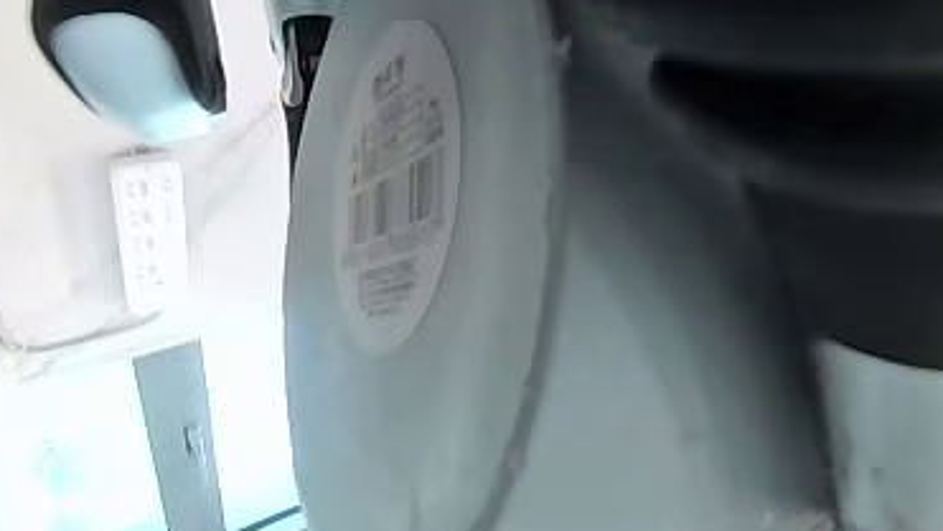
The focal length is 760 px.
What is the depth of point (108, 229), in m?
0.84
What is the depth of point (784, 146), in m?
0.06
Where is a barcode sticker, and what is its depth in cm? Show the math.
Location: (397, 212)
Edges: (378, 352), (416, 22)
Size in pixels = √((416 - 378)² + (352 - 22)²) = 332 px
Real size ≈ 4.1 cm
Depth = focal length · real size / size in pixels = 760 · 4.1 / 332 = 9.4 cm
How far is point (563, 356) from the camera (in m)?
0.07
